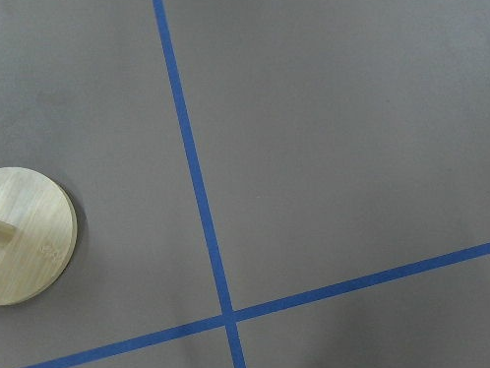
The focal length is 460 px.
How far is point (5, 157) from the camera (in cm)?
44.3
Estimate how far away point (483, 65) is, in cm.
46.3
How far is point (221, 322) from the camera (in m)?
0.411
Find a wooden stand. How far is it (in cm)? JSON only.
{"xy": [32, 226], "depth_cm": 41.7}
